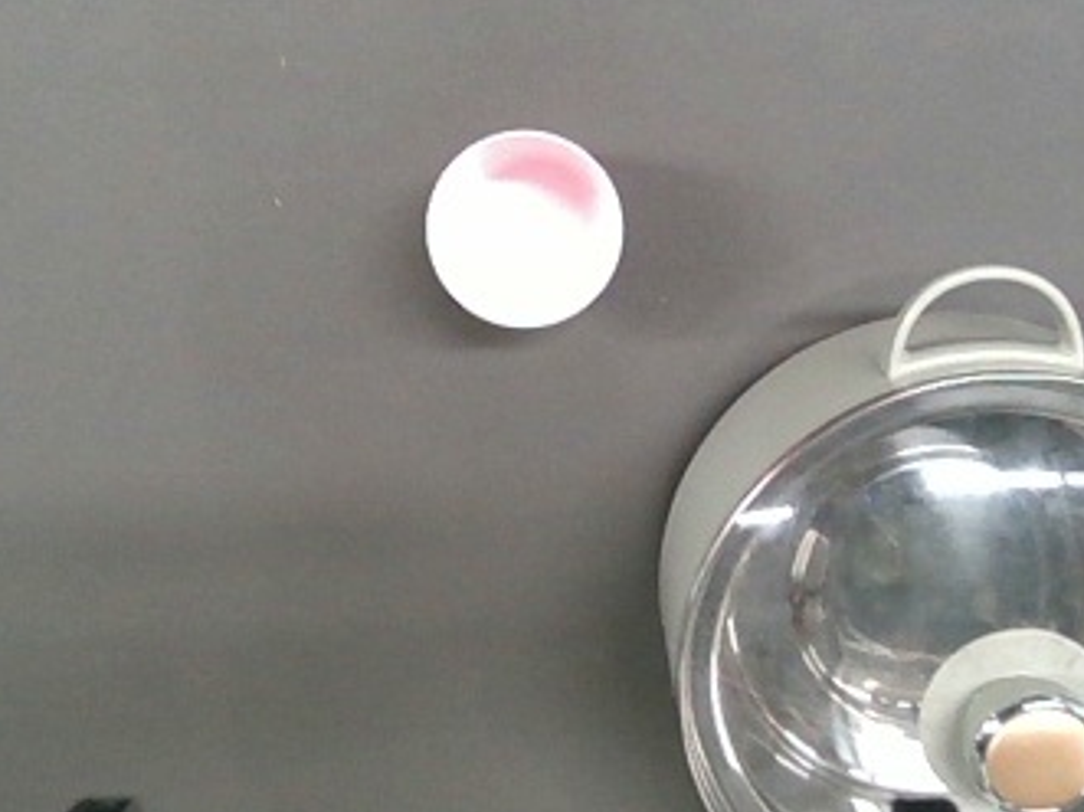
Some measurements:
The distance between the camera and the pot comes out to 43.4cm.
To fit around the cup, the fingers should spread 7.9cm.
